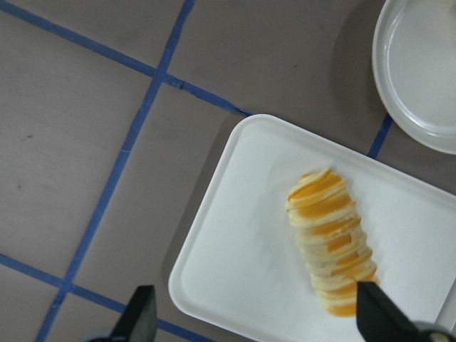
Relative to the jaws, the side-to-side position of the bread at (331, 239) is 8.3cm right.
For the fingertips to be even with the plate at (239, 278), the arm must advance 18.4cm.
